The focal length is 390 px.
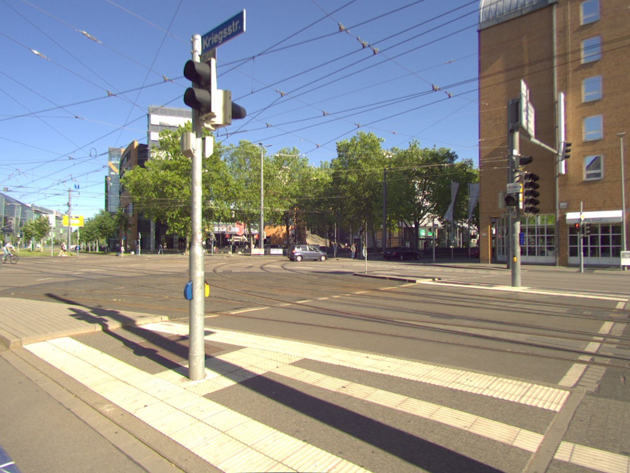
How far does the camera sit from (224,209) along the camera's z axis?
2472 inches

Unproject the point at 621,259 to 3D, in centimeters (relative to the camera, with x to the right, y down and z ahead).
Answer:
(2078, 151, 2846)

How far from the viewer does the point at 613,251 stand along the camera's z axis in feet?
94.1

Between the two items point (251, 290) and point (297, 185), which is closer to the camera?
point (251, 290)

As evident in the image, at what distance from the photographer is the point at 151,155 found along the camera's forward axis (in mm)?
62308

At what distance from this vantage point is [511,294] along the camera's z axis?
38.2 feet

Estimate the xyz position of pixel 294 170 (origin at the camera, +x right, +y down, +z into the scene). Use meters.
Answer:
(-3.95, -12.14, 74.69)

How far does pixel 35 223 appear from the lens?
6112cm

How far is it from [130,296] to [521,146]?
3151 centimetres

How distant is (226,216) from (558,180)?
45643mm

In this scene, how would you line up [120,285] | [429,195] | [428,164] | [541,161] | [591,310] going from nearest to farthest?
[591,310]
[120,285]
[541,161]
[429,195]
[428,164]

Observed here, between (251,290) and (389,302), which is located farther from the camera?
(251,290)

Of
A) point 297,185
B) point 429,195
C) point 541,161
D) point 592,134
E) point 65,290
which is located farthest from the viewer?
point 297,185

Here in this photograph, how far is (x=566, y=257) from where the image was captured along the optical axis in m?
30.3

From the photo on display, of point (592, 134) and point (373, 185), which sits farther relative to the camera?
point (373, 185)

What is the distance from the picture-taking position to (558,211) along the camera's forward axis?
3054cm

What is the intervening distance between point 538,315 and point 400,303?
2.87 metres

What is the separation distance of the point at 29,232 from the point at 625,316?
83921mm

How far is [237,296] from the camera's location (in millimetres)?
10963

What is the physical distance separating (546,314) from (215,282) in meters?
11.4

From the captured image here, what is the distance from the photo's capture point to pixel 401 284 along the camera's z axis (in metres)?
14.8

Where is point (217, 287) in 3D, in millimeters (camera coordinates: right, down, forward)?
(-3440, 1731, 13583)

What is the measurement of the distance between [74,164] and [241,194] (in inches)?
1812
